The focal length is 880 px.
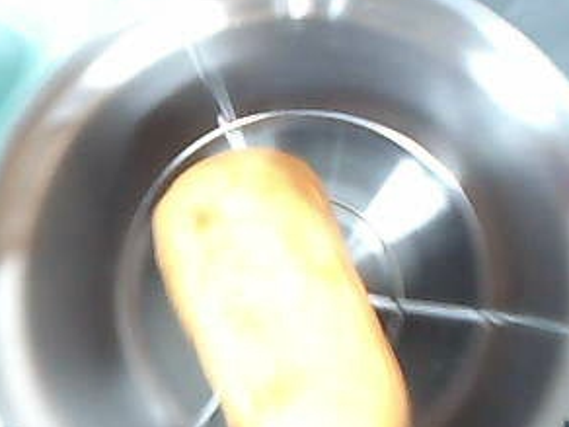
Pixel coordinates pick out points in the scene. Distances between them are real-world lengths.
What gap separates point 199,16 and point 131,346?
0.292 ft

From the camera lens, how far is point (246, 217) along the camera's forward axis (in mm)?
204

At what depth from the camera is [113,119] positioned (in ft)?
0.67

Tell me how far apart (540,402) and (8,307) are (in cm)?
12.9

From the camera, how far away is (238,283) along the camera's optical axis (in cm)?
20.2

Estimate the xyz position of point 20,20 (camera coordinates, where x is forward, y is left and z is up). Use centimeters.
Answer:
(24.5, 7.3, 5.3)

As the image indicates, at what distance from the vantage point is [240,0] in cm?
19.8

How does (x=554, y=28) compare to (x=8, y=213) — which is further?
(x=554, y=28)

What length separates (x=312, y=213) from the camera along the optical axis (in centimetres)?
20.8

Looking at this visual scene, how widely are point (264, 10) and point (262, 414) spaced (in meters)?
0.09

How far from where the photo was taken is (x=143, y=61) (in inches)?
7.65

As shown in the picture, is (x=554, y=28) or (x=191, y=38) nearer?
(x=191, y=38)

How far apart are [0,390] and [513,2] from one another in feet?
0.77

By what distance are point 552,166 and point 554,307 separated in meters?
0.04

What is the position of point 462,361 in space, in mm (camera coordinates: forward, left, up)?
(231, -47, -39)

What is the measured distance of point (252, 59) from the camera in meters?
0.21

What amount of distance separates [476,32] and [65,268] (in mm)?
112

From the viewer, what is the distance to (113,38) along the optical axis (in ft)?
0.63

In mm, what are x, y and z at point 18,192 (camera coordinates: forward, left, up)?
(202, 61, 5)

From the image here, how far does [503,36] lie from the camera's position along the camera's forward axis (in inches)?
7.60
